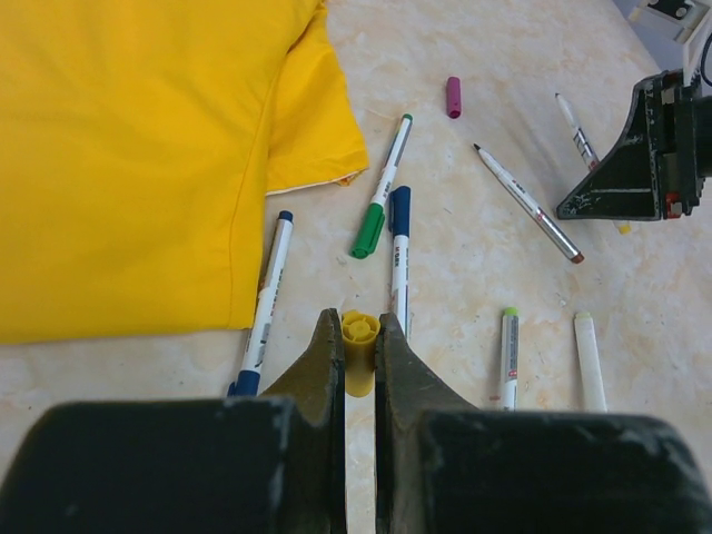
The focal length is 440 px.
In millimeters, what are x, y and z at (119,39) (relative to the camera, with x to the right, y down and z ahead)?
(-119, -112, 211)

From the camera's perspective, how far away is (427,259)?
0.309 meters

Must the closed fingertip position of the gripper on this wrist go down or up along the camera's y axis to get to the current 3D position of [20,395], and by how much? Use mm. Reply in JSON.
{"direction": "down", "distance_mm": 36}

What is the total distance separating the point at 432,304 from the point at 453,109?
186 millimetres

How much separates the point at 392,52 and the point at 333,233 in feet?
0.674

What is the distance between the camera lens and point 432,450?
0.032 meters

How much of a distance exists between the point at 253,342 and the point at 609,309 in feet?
0.993

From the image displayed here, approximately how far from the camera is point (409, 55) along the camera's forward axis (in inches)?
15.71

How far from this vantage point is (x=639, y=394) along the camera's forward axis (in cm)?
34.1

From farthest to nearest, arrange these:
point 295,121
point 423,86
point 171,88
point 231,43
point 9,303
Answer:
point 423,86, point 295,121, point 231,43, point 171,88, point 9,303

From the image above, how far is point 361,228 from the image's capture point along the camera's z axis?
287 mm

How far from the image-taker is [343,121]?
29.0cm

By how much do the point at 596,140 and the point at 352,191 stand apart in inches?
12.97

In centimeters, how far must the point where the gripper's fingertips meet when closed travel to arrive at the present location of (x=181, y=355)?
11.7

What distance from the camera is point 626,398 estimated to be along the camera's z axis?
0.334 m

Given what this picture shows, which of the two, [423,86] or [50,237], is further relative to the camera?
[423,86]

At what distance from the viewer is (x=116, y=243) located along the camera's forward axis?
0.193m

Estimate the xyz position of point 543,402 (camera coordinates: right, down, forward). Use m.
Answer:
(0.126, 0.093, 0.300)

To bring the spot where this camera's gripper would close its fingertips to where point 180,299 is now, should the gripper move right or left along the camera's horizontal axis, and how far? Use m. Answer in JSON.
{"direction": "left", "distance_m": 0.088}

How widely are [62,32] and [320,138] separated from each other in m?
0.142

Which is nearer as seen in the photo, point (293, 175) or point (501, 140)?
point (293, 175)

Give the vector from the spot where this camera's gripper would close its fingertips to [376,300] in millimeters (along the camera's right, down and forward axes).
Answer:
(8, 2, 128)

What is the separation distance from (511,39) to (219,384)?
19.04 inches

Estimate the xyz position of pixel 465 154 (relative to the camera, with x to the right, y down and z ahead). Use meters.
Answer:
(0.089, -0.098, 0.373)

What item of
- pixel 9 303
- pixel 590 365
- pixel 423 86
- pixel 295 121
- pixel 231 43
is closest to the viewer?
pixel 9 303

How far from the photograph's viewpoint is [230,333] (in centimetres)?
23.2

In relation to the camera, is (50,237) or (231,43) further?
(231,43)
